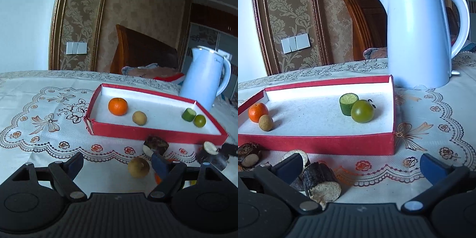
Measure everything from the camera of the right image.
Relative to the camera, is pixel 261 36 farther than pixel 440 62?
Yes

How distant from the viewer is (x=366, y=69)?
0.531 m

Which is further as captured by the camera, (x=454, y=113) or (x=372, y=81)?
(x=372, y=81)

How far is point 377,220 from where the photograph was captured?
51mm

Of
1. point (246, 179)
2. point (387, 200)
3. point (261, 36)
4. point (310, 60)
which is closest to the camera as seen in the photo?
point (246, 179)

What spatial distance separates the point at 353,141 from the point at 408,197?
8.6 centimetres

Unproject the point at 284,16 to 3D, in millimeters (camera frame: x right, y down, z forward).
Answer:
(-432, -598, 862)

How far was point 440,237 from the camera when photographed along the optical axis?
40 mm

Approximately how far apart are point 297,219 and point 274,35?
3.504 feet

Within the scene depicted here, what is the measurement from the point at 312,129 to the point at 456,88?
0.979 ft

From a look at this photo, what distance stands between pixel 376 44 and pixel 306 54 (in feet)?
1.706

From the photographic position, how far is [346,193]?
0.554 feet

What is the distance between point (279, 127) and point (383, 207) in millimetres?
286

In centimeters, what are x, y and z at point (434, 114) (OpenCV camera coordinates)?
(12.1, -0.6, 26.4)

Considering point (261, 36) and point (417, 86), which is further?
point (261, 36)

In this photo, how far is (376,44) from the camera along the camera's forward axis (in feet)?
4.007

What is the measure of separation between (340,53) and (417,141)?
45.32 inches

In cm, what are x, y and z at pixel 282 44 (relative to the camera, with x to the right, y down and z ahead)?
(-44.4, -43.5, 91.5)

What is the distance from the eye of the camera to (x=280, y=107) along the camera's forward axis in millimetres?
370

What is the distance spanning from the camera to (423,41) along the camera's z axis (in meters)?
0.319

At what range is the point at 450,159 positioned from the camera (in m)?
0.180

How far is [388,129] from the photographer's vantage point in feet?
0.812

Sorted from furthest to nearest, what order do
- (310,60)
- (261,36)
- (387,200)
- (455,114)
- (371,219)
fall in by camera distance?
(310,60)
(261,36)
(455,114)
(387,200)
(371,219)
